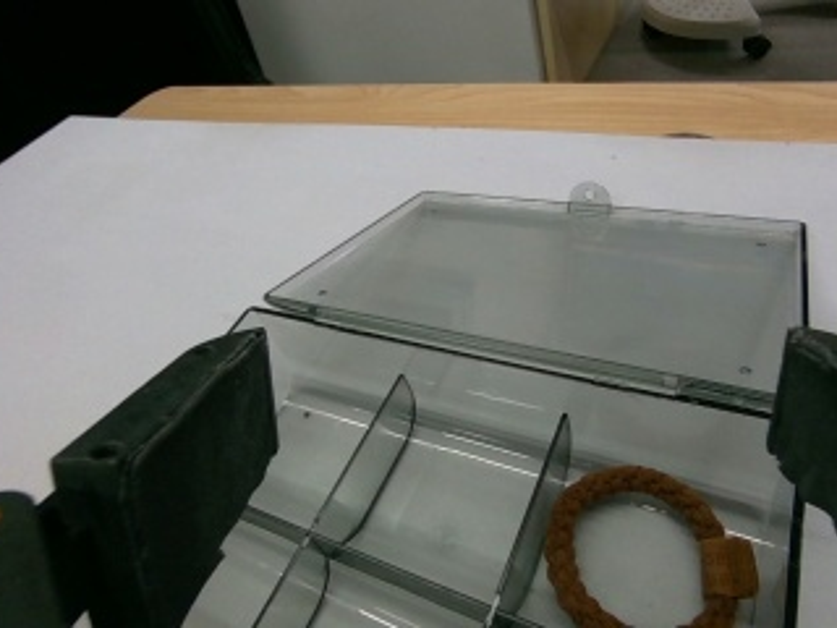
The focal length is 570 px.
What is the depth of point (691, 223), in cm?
25.2
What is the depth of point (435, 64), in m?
1.490
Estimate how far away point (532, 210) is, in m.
0.283
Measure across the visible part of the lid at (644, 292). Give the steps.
Physical size ≈ 20.0 cm
Edge pixels: (356, 237), (800, 322)
Apparent size = √((800 − 356)² + (322 − 237)²) = 452 px
